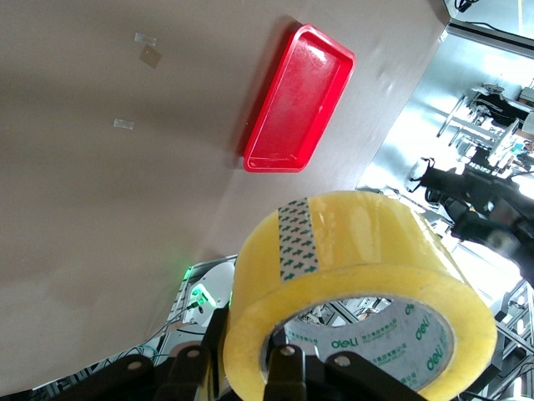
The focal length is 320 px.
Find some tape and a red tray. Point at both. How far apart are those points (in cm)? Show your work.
Tape: at (338, 246), depth ~ 11.7 cm
Red tray: at (315, 67), depth ~ 78.6 cm
Offset across the image ~ 35.9 cm
Depth offset = 78.6 - 11.7 = 66.9 cm
Distance = sqrt(offset across the image**2 + depth offset**2) = sqrt(35.9**2 + 66.9**2) = 75.9 cm
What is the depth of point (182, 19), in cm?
49.2
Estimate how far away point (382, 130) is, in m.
1.328
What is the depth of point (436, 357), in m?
0.142
